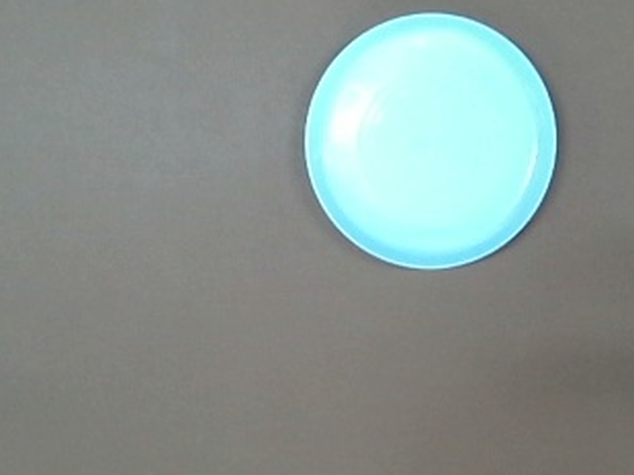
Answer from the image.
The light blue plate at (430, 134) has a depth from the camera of 59.6 centimeters.
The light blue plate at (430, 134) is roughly 18.5 centimeters across.
